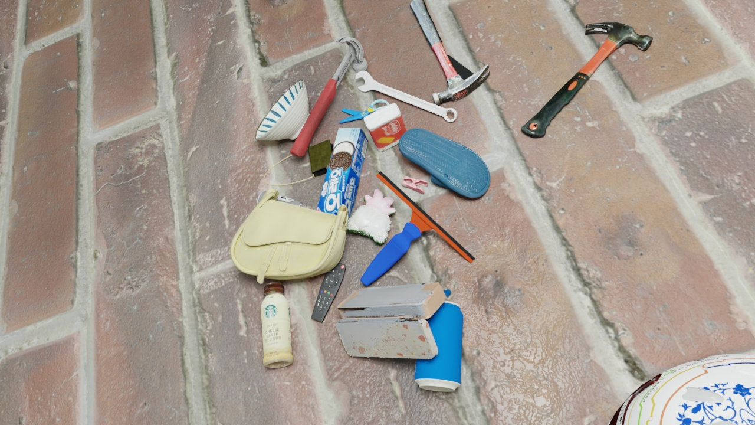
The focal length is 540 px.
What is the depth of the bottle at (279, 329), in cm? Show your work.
Edges: (274, 281), (278, 368)
Physical span parallel to the image plane: about 17.1 cm
Span in pixels = sqrt((278 - 274)^2 + (368 - 281)^2) = 87 px
Depth = focal length * physical span / span in pixels = 540 * 17.1 / 87 = 106.1 cm
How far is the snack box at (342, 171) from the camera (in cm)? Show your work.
Edges: (356, 127), (334, 214)
Physical span parallel to the image plane: about 19.6 cm
Span in pixels = sqrt((356 - 334)^2 + (214 - 127)^2) = 90 px
Depth = focal length * physical span / span in pixels = 540 * 19.6 / 90 = 117.6 cm
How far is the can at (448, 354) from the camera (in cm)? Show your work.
Edges: (446, 301), (441, 391)
Physical span parallel to the image plane: about 16.0 cm
Span in pixels = sqrt((446 - 441)^2 + (391 - 301)^2) = 90 px
Depth = focal length * physical span / span in pixels = 540 * 16.0 / 90 = 96.0 cm
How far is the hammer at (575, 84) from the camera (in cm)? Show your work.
Edges: (525, 134), (646, 35)
Physical span parallel to the image plane: about 33.2 cm
Span in pixels = sqrt((646 - 525)^2 + (134 - 35)^2) = 156 px
Depth = focal length * physical span / span in pixels = 540 * 33.2 / 156 = 114.9 cm
